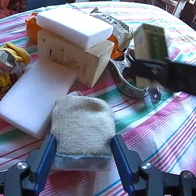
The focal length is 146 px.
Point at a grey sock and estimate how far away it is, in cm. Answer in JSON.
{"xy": [82, 123], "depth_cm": 12.4}
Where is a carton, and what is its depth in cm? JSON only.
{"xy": [151, 45], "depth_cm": 14.1}
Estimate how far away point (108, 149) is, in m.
0.116
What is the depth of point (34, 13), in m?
0.277
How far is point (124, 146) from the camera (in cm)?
10.0
